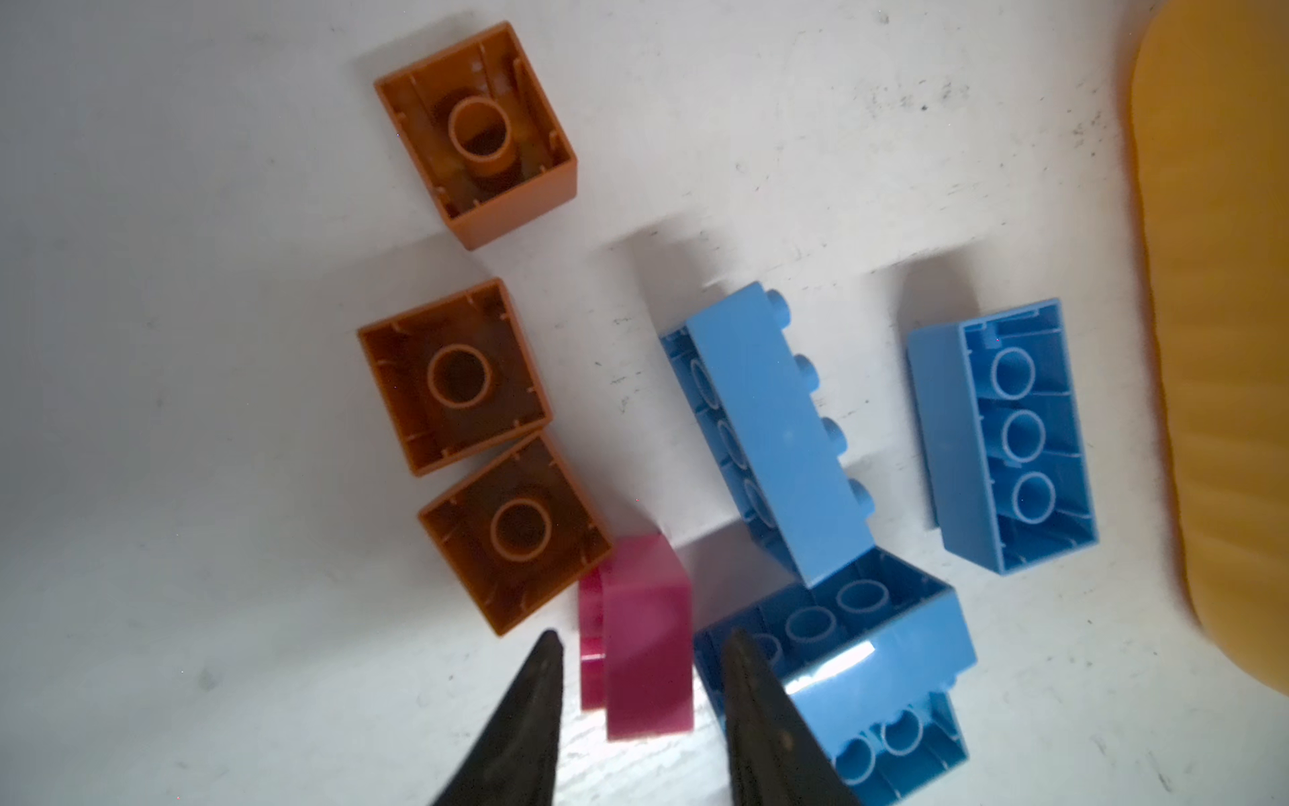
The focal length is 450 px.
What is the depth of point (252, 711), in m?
0.11
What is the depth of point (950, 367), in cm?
12.1
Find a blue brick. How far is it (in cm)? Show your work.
Pixel: (991, 365)
Endpoints: (982, 317), (1023, 568)
Span in the image = √((1023 − 982)² + (568 − 317)²) = 254 px
True span ≈ 6.3 cm
Distance from the camera = focal length × true span / span in the image = 450 × 6.3 / 254 = 11.2 cm
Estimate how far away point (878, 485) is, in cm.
13.8
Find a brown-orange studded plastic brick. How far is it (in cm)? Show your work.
Pixel: (450, 359)
Endpoints: (386, 403), (527, 348)
Span in the image = √((527 − 386)² + (403 − 348)²) = 151 px
True span ≈ 3.3 cm
Distance from the camera = focal length × true span / span in the image = 450 × 3.3 / 151 = 9.8 cm
